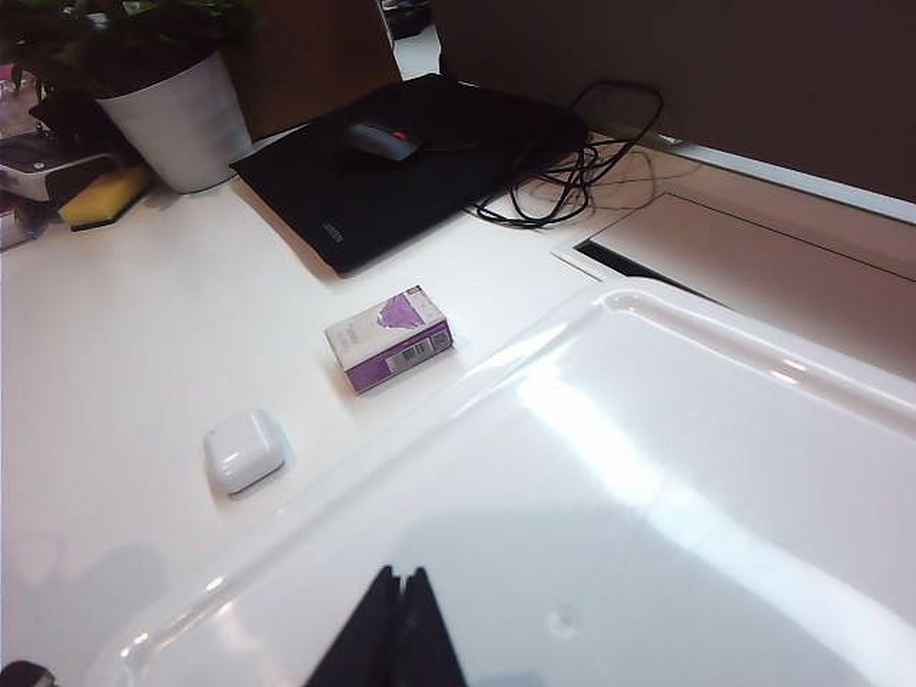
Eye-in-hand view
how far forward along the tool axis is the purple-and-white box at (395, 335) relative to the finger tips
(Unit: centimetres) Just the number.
30.3
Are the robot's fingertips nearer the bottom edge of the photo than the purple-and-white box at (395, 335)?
yes
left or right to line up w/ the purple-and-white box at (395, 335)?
left
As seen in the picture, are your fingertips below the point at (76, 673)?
no
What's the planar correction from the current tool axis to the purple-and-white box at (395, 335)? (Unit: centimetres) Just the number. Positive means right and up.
[-4.4, -13.8]
